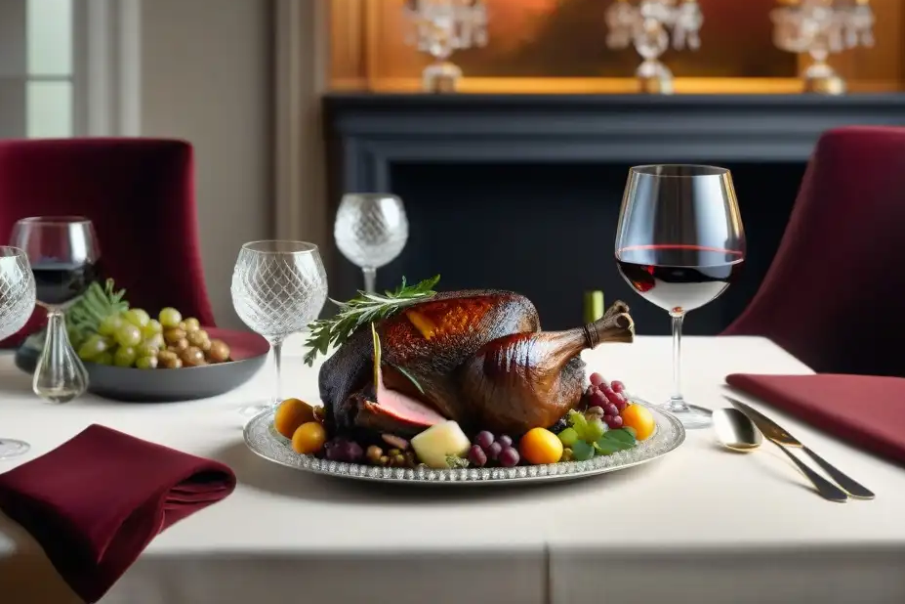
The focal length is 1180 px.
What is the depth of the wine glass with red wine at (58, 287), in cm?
118.3
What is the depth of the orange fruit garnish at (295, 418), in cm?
97.1
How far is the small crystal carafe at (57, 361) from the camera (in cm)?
115.5
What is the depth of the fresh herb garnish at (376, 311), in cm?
98.7
